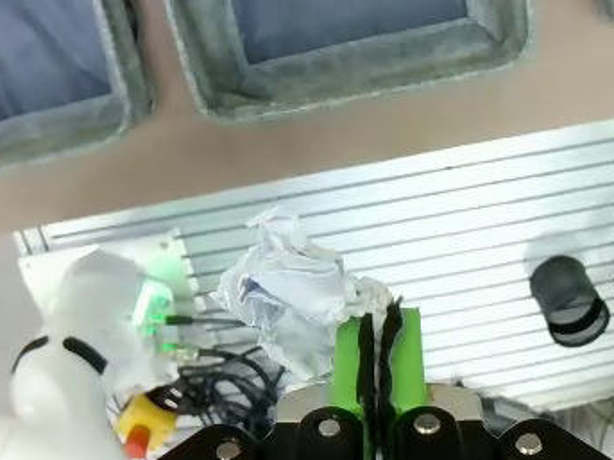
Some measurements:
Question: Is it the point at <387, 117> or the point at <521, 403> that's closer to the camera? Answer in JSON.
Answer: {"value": "point at <387, 117>"}

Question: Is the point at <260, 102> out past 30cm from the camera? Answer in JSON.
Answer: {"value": true}

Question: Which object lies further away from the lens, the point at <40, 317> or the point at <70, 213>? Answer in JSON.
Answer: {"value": "point at <40, 317>"}

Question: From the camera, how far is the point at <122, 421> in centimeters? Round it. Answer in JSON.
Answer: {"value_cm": 94}

